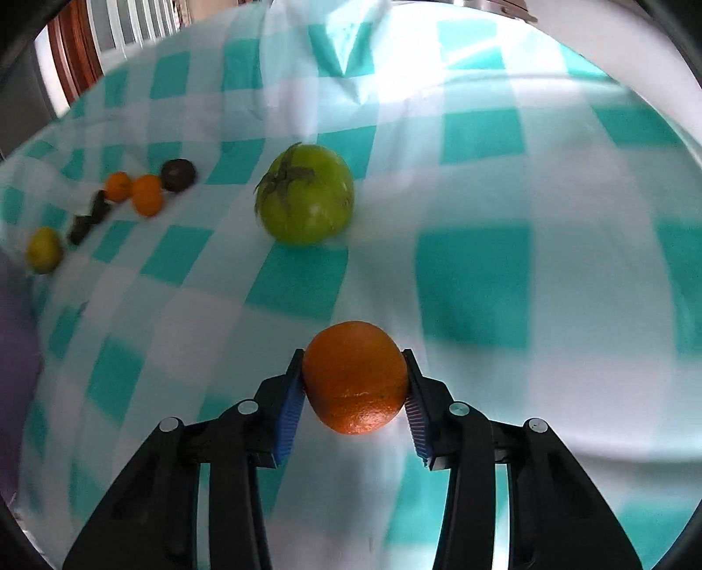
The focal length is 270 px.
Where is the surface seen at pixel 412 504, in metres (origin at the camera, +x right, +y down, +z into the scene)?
(0.030, 0.105, 0.100)

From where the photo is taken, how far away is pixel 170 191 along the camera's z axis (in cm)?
22.8

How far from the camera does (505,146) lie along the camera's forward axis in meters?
0.119

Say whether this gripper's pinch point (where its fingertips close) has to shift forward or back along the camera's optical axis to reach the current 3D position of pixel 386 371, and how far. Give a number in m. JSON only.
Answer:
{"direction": "back", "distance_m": 0.038}

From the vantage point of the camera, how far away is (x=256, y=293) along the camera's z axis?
0.163 m

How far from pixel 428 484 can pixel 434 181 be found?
0.531ft

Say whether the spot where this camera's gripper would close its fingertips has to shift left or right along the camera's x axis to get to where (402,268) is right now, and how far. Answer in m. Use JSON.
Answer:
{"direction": "right", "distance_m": 0.024}

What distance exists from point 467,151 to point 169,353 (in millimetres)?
223

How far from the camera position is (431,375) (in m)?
0.118

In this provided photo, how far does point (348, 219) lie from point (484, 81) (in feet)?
0.524

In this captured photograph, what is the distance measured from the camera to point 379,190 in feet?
0.540

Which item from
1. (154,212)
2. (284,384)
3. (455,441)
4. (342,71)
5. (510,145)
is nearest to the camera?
(455,441)

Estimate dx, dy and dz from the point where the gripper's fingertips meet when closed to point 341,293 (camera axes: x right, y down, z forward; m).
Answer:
(-0.007, -0.036, 0.031)

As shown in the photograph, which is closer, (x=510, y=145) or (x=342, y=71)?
(x=510, y=145)

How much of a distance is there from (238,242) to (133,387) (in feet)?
0.430

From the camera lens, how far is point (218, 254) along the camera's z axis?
18.0cm

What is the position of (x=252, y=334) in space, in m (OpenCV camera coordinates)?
(-0.058, 0.025, 0.149)

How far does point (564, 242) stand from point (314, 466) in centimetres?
14.8

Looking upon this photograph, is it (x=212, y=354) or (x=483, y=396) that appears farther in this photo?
(x=212, y=354)

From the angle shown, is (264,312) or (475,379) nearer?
(475,379)

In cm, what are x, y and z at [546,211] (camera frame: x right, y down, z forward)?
(8.0, -3.3, 8.7)

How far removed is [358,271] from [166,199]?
22.4 centimetres

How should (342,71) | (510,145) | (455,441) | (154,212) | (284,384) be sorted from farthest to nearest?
(154,212)
(342,71)
(510,145)
(284,384)
(455,441)

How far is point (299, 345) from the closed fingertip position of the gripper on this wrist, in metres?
0.035

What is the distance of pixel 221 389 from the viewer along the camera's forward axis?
13.2 centimetres

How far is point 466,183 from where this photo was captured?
0.124 metres

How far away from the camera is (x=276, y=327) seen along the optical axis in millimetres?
152
